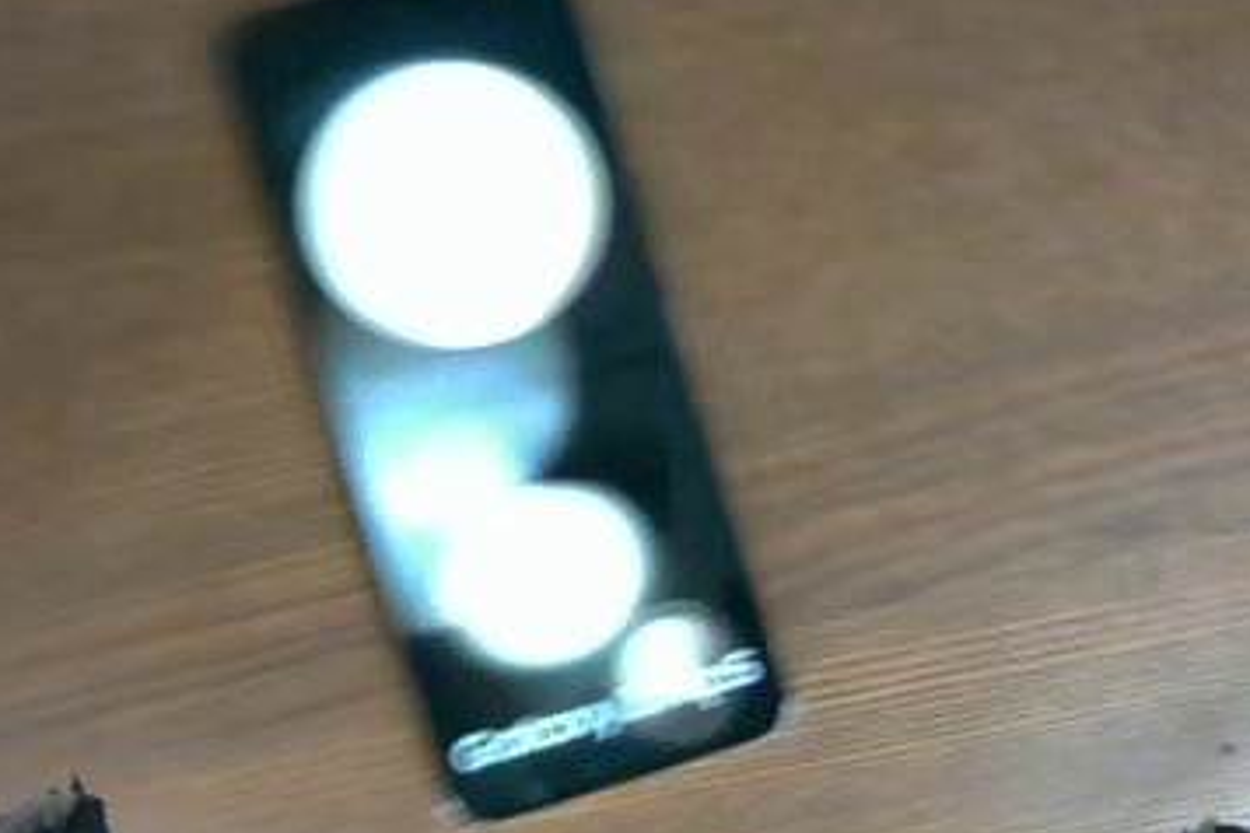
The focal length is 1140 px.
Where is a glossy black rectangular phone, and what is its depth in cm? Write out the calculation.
Position in the image: (432, 138)
Edges: (332, 429), (667, 329)
Span in pixels = √((667 - 332)² + (429 - 329)²) = 350 px
True span ≈ 6.9 cm
Distance = focal length × true span / span in pixels = 1140 × 6.9 / 350 = 22.5 cm
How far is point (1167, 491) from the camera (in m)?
0.23
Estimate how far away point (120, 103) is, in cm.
22.6
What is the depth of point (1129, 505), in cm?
23.4
